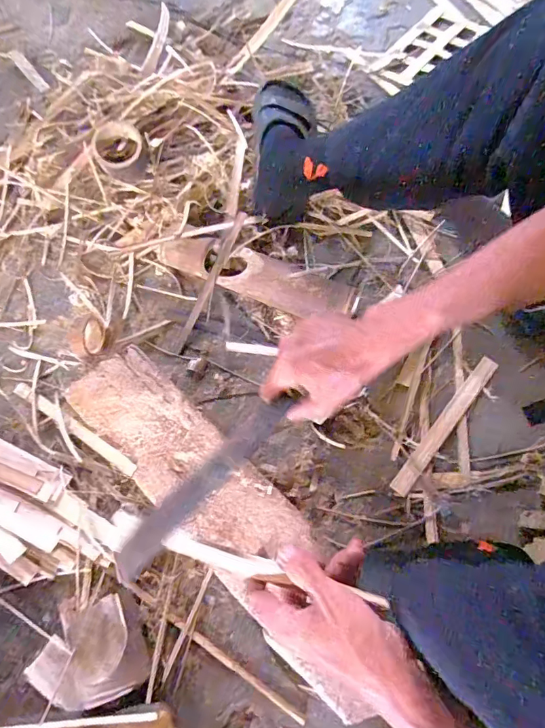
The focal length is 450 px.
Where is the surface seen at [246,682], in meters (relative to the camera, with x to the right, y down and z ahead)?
(-0.030, 0.372, 0.534)

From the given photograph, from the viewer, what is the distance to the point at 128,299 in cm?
70.9

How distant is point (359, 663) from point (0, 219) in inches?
31.67

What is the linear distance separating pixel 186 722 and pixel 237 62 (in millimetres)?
983

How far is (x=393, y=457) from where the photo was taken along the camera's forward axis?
612 millimetres

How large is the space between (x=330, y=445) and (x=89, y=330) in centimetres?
38.6

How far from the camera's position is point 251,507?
55.4 cm

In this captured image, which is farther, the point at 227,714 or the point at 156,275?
the point at 156,275

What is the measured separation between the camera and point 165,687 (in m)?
0.514

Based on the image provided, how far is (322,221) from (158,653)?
635 mm

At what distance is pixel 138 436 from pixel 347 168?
0.526 m

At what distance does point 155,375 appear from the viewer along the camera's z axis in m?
0.612

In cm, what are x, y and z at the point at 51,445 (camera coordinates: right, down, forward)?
(-30.4, 11.2, 62.8)

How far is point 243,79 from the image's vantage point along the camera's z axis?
0.811m

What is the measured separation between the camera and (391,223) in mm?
725

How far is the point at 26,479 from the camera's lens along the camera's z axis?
594mm

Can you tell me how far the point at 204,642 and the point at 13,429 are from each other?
38.3 cm

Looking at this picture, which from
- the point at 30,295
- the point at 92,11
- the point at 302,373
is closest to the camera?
the point at 302,373

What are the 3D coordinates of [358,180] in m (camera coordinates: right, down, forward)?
(0.142, -0.300, 0.737)

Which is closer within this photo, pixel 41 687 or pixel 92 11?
pixel 41 687

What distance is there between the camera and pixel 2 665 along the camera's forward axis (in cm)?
52.7

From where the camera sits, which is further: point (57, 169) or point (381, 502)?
point (57, 169)

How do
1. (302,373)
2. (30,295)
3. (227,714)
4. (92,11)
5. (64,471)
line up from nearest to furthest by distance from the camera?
(302,373)
(227,714)
(64,471)
(30,295)
(92,11)
